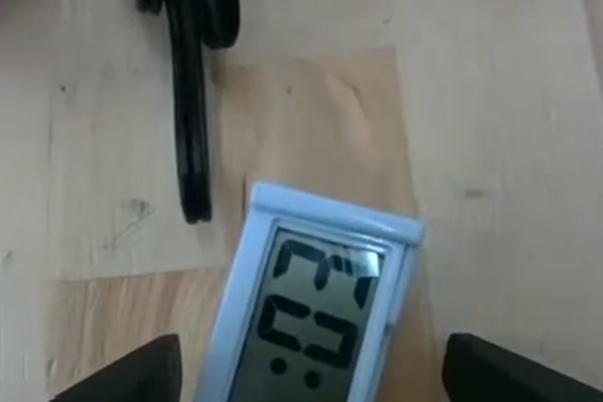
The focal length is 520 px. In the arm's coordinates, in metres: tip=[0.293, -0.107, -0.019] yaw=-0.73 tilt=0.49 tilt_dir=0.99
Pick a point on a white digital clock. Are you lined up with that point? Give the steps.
White digital clock: at (306, 362)
Going straight down, the gripper lands at: (320, 353)
Gap right in the picture ≈ -0.002 m
Gap up in the picture ≈ -0.002 m
Picture right, in the arm's axes = (cos(yaw), sin(yaw)) = (cos(-0.73), sin(-0.73)) = (0.745, -0.667)
Picture up, in the arm's axes = (-sin(yaw), cos(yaw)) = (0.667, 0.745)
Move = gap right × picture right + gap up × picture up = -0.002 × (0.745, -0.667) + (-0.002) × (0.667, 0.745) = (-0.003, 0.000) m
Target = tip + move = (0.293, -0.107) + (-0.003, 0.000) = (0.290, -0.107) m
Distance to move = √((-0.003)² + 0.000²) = 0.003 m
Lined up (within 0.02 m)? 0.003 < 0.02, so yes
